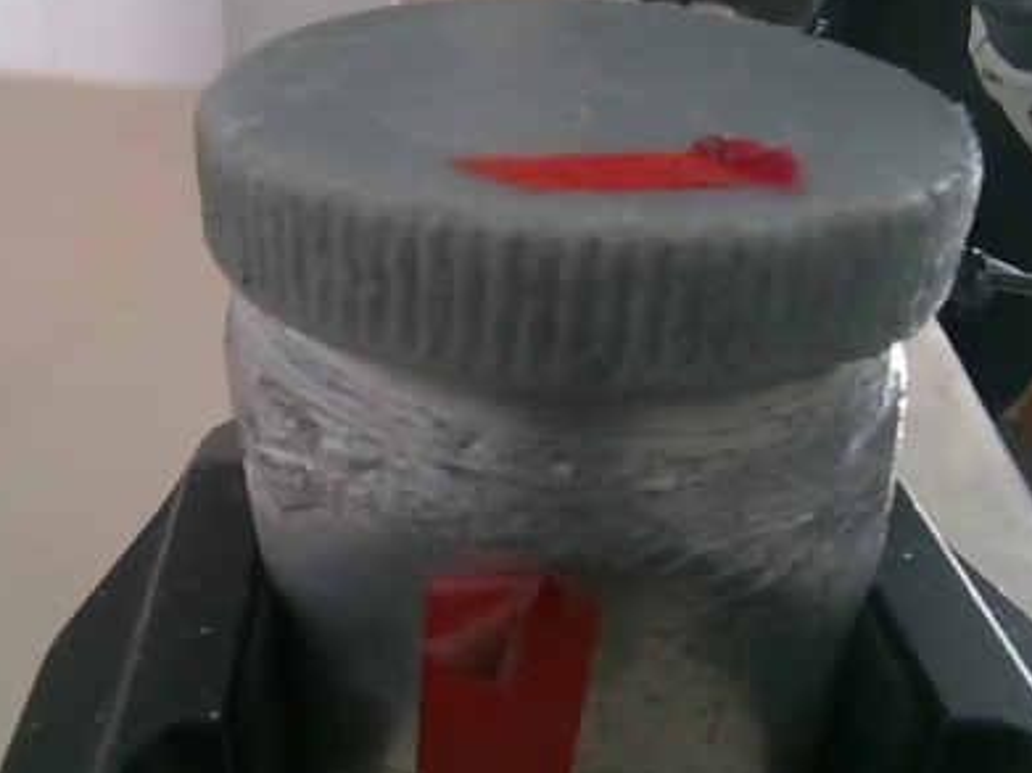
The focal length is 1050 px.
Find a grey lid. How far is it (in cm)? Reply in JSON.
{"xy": [777, 312], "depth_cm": 5.3}
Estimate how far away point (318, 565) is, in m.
0.063
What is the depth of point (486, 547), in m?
0.057
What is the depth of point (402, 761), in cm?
6.6
